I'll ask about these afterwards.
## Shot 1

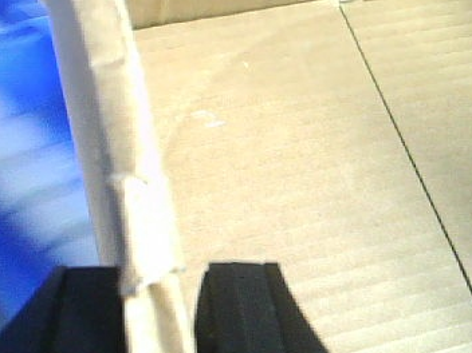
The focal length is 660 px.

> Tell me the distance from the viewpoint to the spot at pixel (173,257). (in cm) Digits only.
9.2
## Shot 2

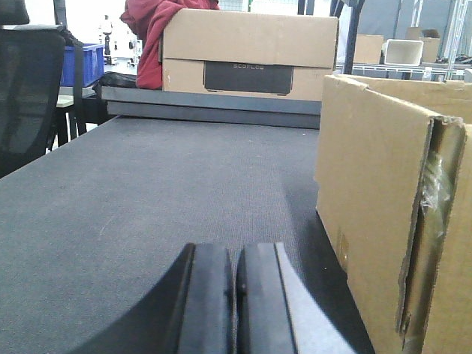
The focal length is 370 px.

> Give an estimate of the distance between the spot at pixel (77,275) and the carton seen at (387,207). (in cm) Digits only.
28.7
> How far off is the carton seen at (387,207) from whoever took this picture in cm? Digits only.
26.0
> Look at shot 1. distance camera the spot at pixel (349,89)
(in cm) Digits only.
34.9
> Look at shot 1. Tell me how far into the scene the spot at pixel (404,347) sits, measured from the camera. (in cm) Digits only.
30.1
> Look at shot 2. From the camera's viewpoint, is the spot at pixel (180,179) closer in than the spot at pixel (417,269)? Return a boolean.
False
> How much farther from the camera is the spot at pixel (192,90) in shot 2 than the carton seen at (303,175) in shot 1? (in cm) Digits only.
66.5
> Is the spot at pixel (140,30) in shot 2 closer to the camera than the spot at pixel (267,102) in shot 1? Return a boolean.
False
